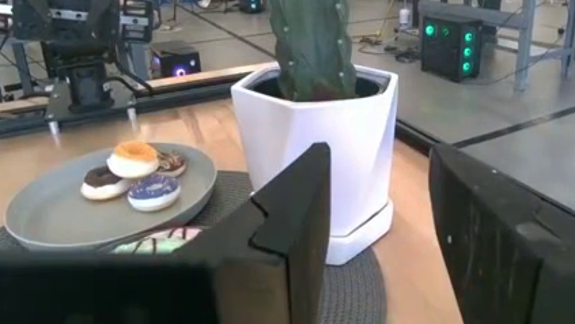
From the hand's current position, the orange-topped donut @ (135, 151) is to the left.
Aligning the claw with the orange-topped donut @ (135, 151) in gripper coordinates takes 22 centimeters to the left and 16 centimeters down.
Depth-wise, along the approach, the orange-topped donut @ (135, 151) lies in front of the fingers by 32 centimeters.
